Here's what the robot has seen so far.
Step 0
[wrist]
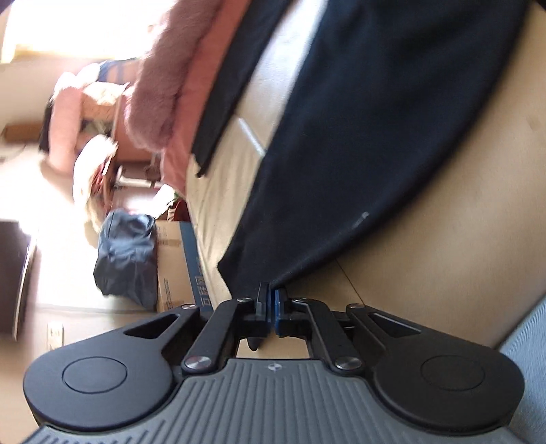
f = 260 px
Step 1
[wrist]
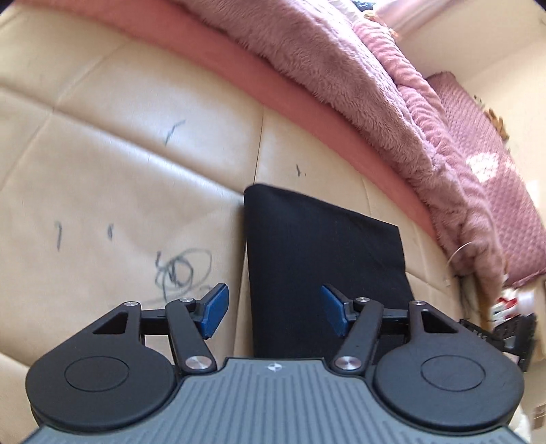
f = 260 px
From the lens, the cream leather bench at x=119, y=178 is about 6.1 inches away.
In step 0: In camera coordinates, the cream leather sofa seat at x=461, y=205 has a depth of 3.5 inches.
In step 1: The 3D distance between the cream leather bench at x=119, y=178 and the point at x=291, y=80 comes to 11.7 inches.
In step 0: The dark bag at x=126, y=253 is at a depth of 39.7 inches.
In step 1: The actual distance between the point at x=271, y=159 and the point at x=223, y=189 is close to 3.1 inches.
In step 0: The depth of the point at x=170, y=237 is 47.0 inches.
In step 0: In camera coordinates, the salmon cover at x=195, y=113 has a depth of 17.7 inches.
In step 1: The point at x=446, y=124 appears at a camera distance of 40.8 inches.
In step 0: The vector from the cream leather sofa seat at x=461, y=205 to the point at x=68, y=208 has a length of 73.9 inches.
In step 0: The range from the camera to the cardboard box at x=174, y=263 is 43.7 inches.
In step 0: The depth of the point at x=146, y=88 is 16.6 inches.
